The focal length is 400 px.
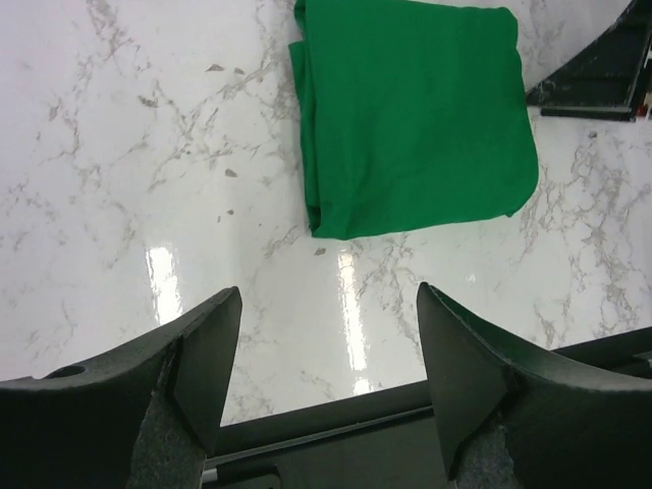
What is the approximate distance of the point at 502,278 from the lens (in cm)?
41.2

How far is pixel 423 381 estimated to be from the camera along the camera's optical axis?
1.280ft

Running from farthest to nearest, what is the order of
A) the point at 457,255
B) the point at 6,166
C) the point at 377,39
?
1. the point at 457,255
2. the point at 377,39
3. the point at 6,166

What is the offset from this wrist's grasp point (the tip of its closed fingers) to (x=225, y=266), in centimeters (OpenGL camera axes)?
(-9.0, 0.1, -19.5)

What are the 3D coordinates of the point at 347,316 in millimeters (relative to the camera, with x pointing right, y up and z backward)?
(15, -65, -371)

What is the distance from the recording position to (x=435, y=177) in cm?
36.8

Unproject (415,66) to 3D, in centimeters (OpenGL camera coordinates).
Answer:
(7.7, 16.5, -36.5)

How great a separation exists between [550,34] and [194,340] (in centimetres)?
49.8

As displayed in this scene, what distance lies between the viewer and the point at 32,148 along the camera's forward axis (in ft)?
1.009

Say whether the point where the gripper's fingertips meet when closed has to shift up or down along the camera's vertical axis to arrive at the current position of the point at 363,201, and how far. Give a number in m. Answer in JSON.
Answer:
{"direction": "up", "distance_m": 0.058}

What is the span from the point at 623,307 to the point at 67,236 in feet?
1.862

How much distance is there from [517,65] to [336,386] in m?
0.350

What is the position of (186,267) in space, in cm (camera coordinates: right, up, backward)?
(-12.2, -1.8, -33.6)

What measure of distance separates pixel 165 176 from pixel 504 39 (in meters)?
0.338

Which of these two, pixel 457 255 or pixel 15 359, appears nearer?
pixel 15 359

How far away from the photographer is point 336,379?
0.368 meters

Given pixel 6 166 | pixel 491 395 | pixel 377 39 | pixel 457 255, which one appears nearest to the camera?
pixel 491 395

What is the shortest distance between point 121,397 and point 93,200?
0.304 meters

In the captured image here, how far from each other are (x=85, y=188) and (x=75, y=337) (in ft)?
0.390

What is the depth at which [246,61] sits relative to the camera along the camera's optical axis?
349 millimetres

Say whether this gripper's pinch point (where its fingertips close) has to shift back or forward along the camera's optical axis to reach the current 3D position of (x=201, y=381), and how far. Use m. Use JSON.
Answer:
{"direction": "back", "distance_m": 0.046}

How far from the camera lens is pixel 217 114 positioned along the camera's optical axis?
343 mm

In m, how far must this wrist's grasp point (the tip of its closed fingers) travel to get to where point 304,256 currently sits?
0.213

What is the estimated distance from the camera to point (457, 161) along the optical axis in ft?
1.225

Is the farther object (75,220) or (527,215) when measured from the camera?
(527,215)

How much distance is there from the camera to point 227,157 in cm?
34.4

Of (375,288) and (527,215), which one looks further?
(527,215)
